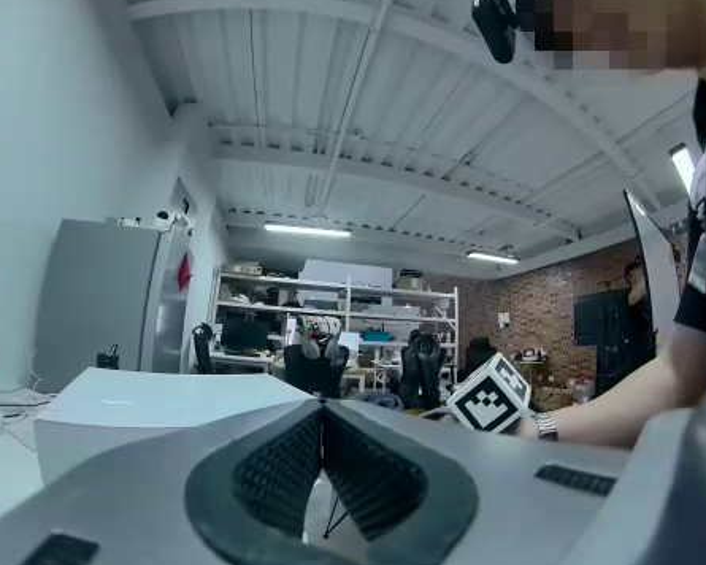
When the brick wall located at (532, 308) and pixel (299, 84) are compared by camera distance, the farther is the brick wall located at (532, 308).
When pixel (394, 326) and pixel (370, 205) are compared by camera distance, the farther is pixel (394, 326).
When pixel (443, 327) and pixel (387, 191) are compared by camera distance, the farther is pixel (443, 327).
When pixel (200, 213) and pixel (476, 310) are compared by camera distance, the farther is pixel (476, 310).
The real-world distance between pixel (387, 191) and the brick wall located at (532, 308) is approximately three hundred fifty-four centimetres.
